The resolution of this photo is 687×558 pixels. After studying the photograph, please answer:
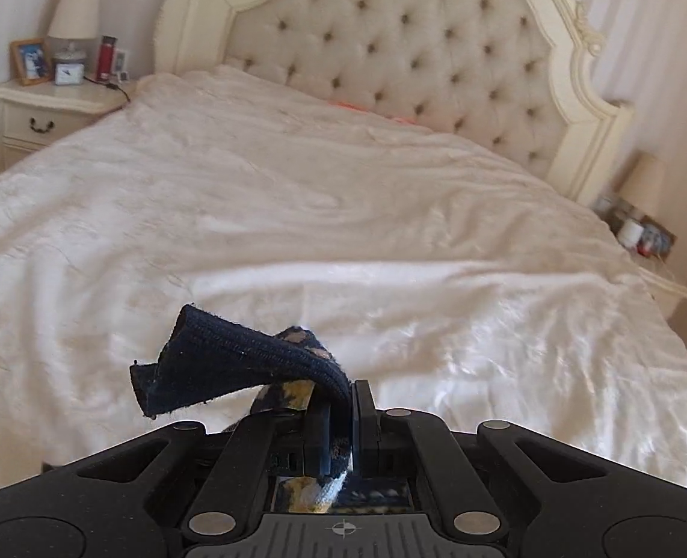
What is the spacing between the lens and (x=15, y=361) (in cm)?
39.4

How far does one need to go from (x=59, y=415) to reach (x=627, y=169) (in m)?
2.07

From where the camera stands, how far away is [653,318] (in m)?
1.03

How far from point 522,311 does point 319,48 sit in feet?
3.74

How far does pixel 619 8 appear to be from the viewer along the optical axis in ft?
4.20

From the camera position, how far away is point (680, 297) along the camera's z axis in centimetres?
155.5

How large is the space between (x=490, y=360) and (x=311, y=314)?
29.4 cm

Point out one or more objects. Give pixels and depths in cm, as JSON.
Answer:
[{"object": "tufted headboard", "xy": [408, 26], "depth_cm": 137.4}]

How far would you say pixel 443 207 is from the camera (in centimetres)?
112.4

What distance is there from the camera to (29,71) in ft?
4.04

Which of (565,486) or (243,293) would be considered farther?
(243,293)

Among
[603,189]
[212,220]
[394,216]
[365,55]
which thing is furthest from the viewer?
[603,189]

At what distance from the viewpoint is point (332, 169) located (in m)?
1.10

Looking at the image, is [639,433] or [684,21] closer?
[639,433]

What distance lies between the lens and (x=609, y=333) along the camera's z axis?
881mm

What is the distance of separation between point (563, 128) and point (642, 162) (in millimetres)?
432

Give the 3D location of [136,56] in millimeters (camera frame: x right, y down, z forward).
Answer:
(-808, -878, 1471)

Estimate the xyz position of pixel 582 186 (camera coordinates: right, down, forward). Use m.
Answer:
(0.994, -0.390, 1.660)
